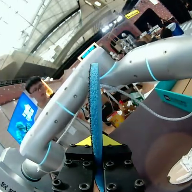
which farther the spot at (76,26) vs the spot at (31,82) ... the spot at (76,26)
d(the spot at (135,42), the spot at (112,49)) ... 3.04 m
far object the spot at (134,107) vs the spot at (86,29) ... the spot at (86,29)
